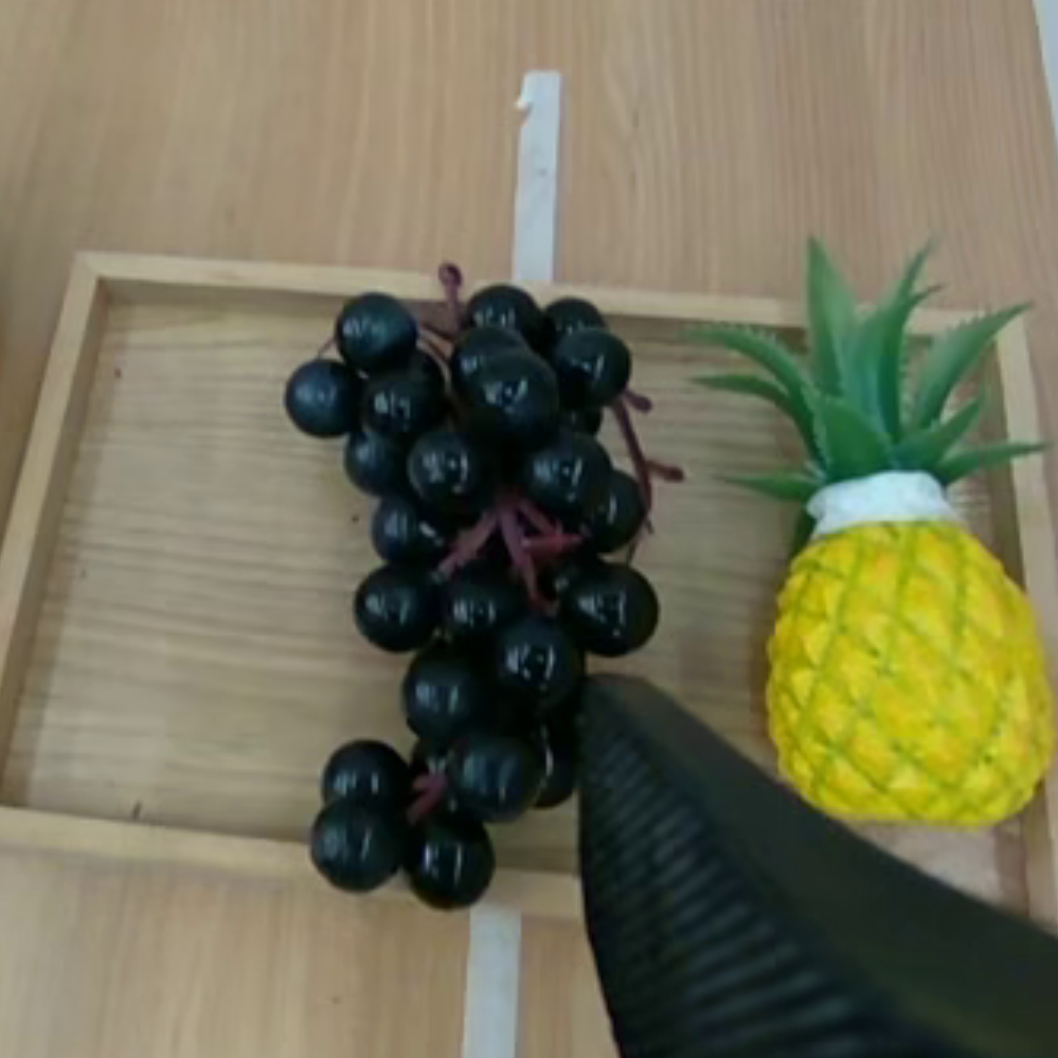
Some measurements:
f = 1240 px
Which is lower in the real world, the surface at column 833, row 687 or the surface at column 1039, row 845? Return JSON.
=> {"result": "surface at column 1039, row 845"}
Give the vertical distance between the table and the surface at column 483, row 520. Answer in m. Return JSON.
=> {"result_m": 0.041}
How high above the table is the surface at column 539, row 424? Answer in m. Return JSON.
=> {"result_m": 0.067}
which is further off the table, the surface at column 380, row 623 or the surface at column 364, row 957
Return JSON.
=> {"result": "surface at column 380, row 623"}
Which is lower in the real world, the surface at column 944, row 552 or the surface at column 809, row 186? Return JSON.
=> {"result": "surface at column 809, row 186"}
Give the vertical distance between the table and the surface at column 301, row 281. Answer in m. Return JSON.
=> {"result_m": 0.024}
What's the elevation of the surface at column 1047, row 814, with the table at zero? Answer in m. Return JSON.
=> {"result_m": 0.023}
